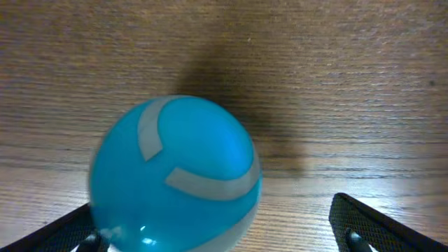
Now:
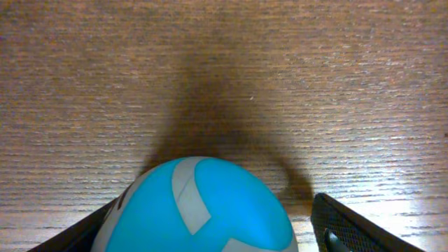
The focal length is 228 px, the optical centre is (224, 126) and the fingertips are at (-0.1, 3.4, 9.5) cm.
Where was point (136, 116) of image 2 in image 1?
[144, 52]
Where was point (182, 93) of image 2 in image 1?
[186, 32]
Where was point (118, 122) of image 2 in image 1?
[129, 58]
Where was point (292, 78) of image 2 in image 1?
[287, 21]
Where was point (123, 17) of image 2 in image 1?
out of view
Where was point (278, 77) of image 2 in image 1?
[274, 20]
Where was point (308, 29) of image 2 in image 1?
out of view
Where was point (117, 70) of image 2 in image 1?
[129, 8]
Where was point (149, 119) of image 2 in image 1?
[156, 55]
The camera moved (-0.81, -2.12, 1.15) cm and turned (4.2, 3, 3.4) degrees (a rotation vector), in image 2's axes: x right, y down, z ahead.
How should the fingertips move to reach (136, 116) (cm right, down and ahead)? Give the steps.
In image 1: (144, 52)
Lens distortion: small
With the camera's turn undone = (144, 52) rotated by (-4.2, -3, -3.4) degrees = (128, 74)
Parallax in y = 74 - 116 = -42 px
Pixels from centre = 74 - 126 = -52 px
Depth = (focal length · move down - pixels from centre · move ahead) / parallax = (228 · (-2.12) - (-52) · 1.15) / (-42) = (-483.36 - (-59.8)) / (-42) = -423.56 / (-42) = 10.1 cm
Right of the camera = (x - centre x) · depth / focal length = (136 - 224) · 10.1 / 228 = -3.9 cm
Down from the camera = (y - centre y) · depth / focal length = (116 - 126) · 10.1 / 228 = -0.4 cm
Offset = (right, down, depth) - fingertips = (-3.9, -0.4, 10.1) - (-0.1, 3.4, 9.5) = (-3.8, -3.8, 0.6) cm
Is that point where the fingertips would close? no
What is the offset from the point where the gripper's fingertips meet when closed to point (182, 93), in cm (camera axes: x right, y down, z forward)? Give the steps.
In image 1: (186, 32)
Lens distortion: small
With the camera's turn undone = (186, 32) rotated by (-4.2, -3, -3.4) degrees = (170, 53)
Parallax in y = 53 - 93 = -40 px
Pixels from centre = 53 - 126 = -73 px
Depth = (focal length · move down - pixels from centre · move ahead) / parallax = (228 · (-2.12) - (-73) · 1.15) / (-40) = (-483.36 - (-83.95)) / (-40) = -399.41 / (-40) = 10.0 cm
Right of the camera = (x - centre x) · depth / focal length = (182 - 224) · 10.0 / 228 = -1.8 cm
Down from the camera = (y - centre y) · depth / focal length = (93 - 126) · 10.0 / 228 = -1.4 cm
Offset = (right, down, depth) - fingertips = (-1.8, -1.4, 10.0) - (-0.1, 3.4, 9.5) = (-1.7, -4.8, 0.5) cm
Is that point where the fingertips would close? no
